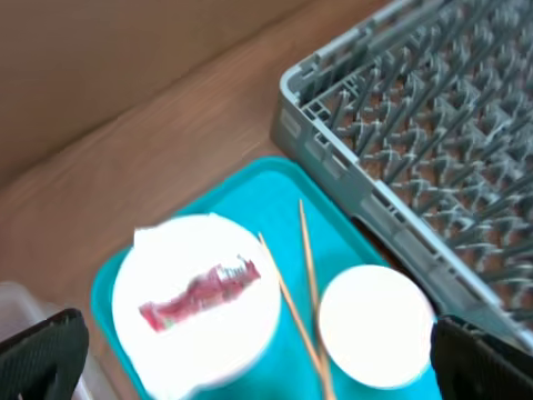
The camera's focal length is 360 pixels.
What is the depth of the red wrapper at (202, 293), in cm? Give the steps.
Real size ≈ 13.0 cm
Opposite edges: (148, 321), (254, 267)
Size in the image = sqrt((254 - 148)^2 + (321 - 267)^2) = 119 px
Distance = focal length * real size / size in the image = 360 * 13.0 / 119 = 39.3 cm
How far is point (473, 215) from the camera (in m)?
0.47
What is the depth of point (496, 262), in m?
0.44
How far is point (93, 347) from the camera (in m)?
0.41
